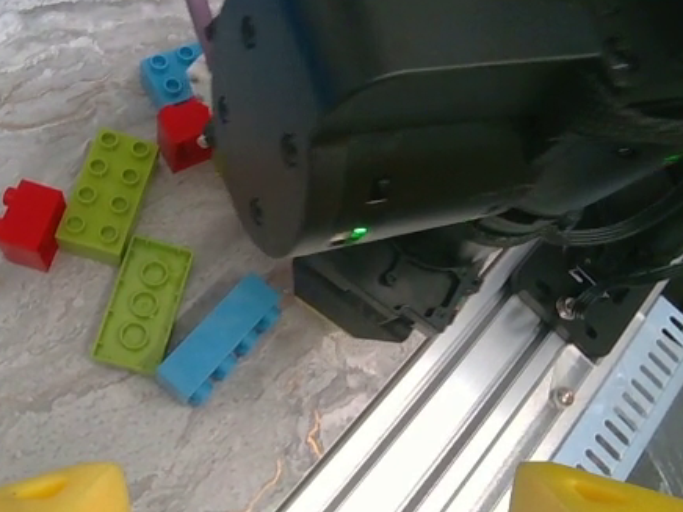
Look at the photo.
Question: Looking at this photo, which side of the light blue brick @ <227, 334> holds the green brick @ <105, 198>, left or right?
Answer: left

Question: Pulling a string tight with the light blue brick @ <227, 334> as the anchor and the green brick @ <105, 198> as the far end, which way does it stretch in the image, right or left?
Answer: left

